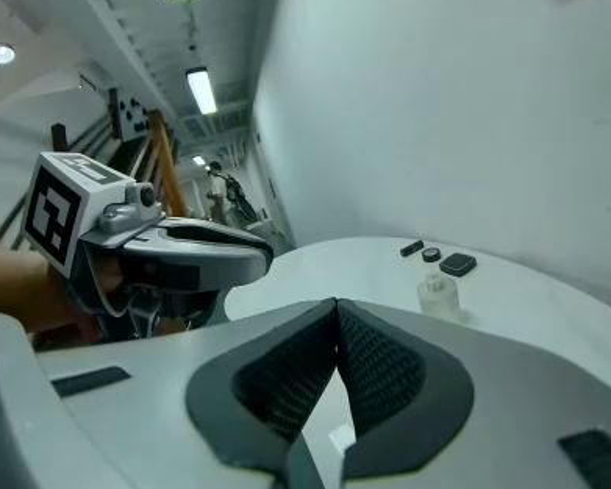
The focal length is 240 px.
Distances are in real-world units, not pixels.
The Euclidean distance from the point at (x=349, y=328) to the point at (x=314, y=19) measures 1162 mm.
The distance between the lens and the point at (x=207, y=46) is 1702 mm.
The point at (x=489, y=296) is at a depth of 375 mm.
The real-world distance between the point at (x=246, y=64) and the point at (x=207, y=46) is approximately 634 mm.
Looking at the point at (x=527, y=302) and the point at (x=246, y=64), the one further back is the point at (x=246, y=64).
The range from the camera to the point at (x=314, y=19) is 721 mm.
The 3D distance between the point at (x=527, y=302) and the point at (x=257, y=78) comes to 2699 mm.
The depth of the point at (x=349, y=328) is 95 mm.
